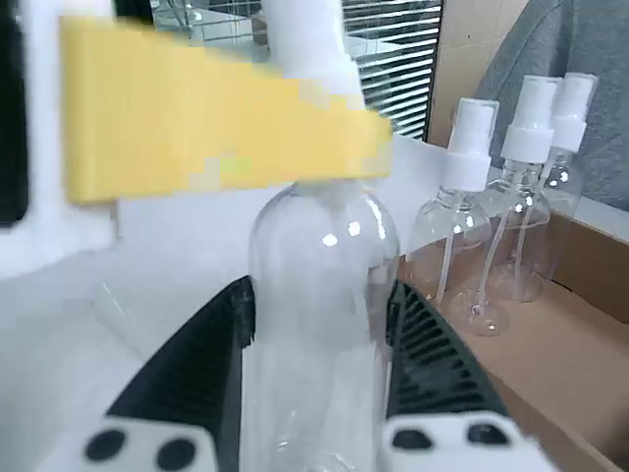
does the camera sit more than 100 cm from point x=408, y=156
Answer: No.
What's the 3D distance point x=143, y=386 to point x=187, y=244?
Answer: 30.8 cm.
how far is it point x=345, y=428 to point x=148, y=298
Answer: 23.0 cm.
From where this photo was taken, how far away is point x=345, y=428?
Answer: 13.7 cm.
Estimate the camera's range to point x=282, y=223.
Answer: 12.2 cm.
